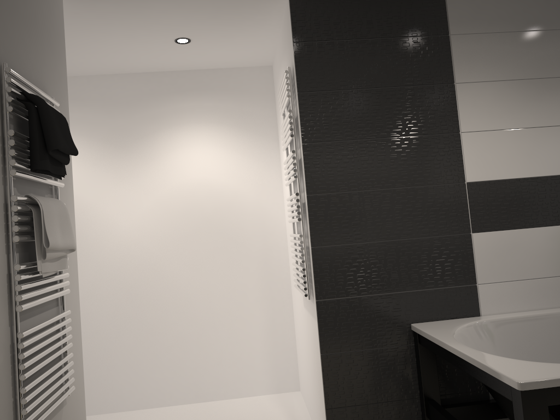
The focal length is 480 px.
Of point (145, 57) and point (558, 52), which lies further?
point (145, 57)

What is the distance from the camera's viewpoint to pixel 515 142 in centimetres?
272

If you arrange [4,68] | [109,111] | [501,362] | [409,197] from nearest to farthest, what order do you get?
[4,68], [501,362], [409,197], [109,111]

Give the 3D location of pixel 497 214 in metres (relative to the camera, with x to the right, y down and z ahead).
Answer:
(1.20, 0.11, 2.68)

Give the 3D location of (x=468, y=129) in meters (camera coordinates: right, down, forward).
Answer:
(1.05, -0.36, 2.70)

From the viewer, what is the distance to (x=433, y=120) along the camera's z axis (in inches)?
106

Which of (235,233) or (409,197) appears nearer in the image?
(409,197)

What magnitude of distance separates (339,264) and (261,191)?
1.33 m

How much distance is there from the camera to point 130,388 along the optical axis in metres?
3.58

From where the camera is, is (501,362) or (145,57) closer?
(501,362)

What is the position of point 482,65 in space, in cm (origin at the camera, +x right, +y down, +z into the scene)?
(114, -72, 274)

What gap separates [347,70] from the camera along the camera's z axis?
266 cm

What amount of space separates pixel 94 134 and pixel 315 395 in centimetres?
245

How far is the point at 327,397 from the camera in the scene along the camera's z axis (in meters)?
2.52

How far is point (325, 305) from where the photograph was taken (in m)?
2.56

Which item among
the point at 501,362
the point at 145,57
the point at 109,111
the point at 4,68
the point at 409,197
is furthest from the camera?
the point at 109,111

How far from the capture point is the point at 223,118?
12.4 feet

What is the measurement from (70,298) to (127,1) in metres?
1.58

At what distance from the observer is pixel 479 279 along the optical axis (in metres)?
2.64

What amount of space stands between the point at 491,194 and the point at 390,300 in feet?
2.68

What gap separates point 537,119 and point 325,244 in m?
1.40

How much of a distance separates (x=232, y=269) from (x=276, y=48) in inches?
65.9

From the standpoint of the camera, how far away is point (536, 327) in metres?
2.55
